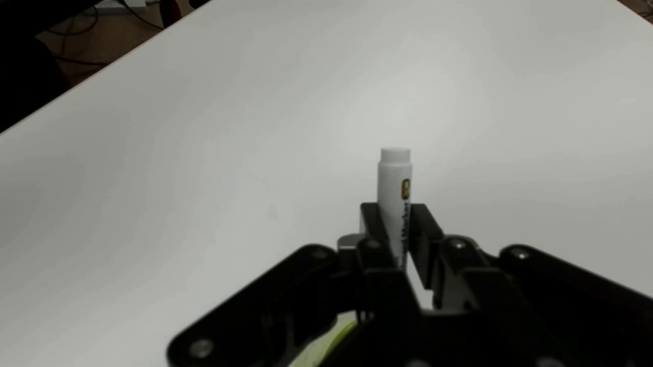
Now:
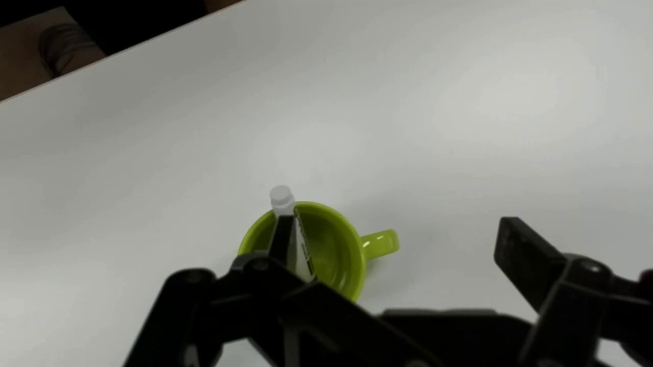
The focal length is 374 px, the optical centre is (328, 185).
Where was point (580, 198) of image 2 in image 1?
[520, 147]
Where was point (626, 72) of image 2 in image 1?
[505, 33]
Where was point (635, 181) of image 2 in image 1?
[555, 119]
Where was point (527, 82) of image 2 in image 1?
[433, 62]
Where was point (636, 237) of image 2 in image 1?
[579, 166]
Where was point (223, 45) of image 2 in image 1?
[118, 104]
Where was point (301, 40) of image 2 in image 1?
[205, 78]
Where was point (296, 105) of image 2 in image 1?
[223, 144]
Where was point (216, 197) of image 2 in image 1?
[164, 273]
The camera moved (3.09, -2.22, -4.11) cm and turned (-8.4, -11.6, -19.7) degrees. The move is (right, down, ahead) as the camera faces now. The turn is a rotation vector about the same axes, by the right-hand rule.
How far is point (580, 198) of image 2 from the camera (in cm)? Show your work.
Match in image 1: (520, 147)
Lens distortion: small
Without the rotation = (520, 147) rotated by (8.4, 11.6, 19.7) degrees = (643, 175)
Disparity in x = 643 - 580 = 63 px
Pixels from centre = 643 - 328 = 315 px
Depth = (focal length × move right - pixels from centre × move ahead) / disparity = (374 × 3.09 - 315 × (-4.11)) / 63 = (1155.66 - (-1294.65)) / 63 = 2450.31 / 63 = 38.9 cm
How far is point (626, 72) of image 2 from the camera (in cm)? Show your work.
Match in image 1: (505, 33)
Lens distortion: small
Without the rotation = (505, 33) rotated by (8.4, 11.6, 19.7) degrees = (689, 38)
Disparity in x = 689 - 626 = 63 px
Pixels from centre = 689 - 328 = 361 px
Depth = (focal length × move right - pixels from centre × move ahead) / disparity = (374 × 3.09 - 361 × (-4.11)) / 63 = (1155.66 - (-1483.71)) / 63 = 2639.37 / 63 = 41.9 cm
